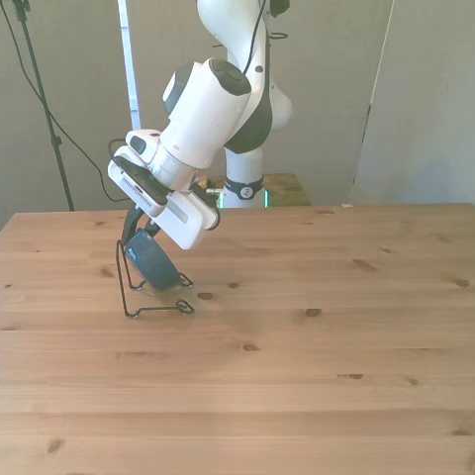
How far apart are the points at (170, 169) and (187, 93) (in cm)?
10.6
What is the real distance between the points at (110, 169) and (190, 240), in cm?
18.6
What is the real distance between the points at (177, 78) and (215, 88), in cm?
9.2
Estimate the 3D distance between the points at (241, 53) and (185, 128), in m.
0.268
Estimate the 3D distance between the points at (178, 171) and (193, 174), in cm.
2.4
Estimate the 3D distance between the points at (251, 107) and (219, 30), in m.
0.195
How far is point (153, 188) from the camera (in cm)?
62.0
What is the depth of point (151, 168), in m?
0.579
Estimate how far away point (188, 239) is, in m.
0.606
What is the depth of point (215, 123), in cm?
51.6
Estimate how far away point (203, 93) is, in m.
0.501
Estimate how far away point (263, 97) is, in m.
0.636
